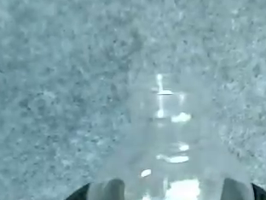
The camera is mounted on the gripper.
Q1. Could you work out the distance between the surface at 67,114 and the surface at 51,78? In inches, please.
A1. Approximately 0.6 inches.

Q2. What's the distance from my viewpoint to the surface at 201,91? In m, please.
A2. Approximately 0.155 meters.

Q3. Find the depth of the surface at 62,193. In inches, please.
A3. Approximately 6.2 inches.

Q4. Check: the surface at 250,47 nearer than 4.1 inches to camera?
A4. No.

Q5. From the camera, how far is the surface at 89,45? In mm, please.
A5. Approximately 151 millimeters.

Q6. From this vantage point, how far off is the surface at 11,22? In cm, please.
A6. Approximately 14.9 centimeters.

